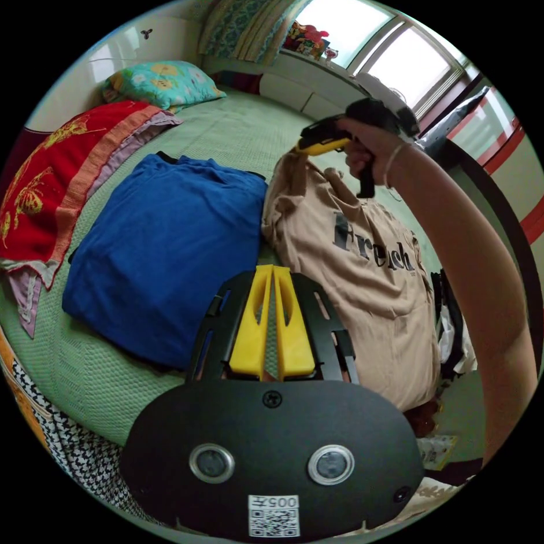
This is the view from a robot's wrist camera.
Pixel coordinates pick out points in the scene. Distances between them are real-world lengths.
Checking: how far is pixel (204, 136) from pixel (377, 350)? A rough figure will do. Write numbers in words. Eighty-five centimetres.
Along the viewing direction, how far away is pixel (386, 378)? A rough figure will do. Write numbers in words. Thirty-one centimetres.
Where along the depth axis is pixel (204, 136), counting from the camera? A rough figure will do. Write numbers in words. Forty-three centimetres.
